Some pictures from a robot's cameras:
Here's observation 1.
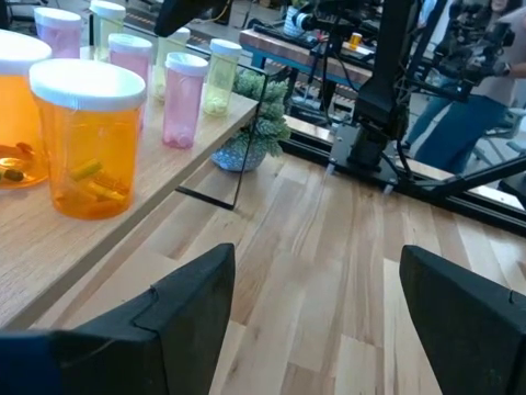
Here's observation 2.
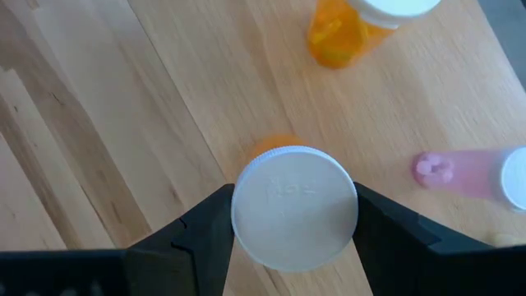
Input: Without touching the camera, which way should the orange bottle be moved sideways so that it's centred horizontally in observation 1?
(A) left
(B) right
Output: B
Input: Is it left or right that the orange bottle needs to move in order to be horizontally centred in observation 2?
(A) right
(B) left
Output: B
